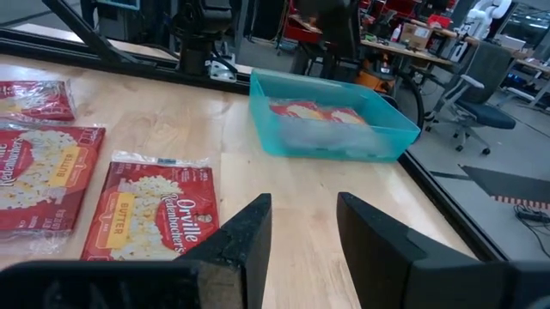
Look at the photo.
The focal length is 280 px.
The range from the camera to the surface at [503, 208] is 81.7 in.
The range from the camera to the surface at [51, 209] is 9.1 in.
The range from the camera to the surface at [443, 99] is 120.4 in.
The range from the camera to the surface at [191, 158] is 13.6 in.
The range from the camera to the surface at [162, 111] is 16.7 in.
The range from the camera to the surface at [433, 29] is 123.3 in.
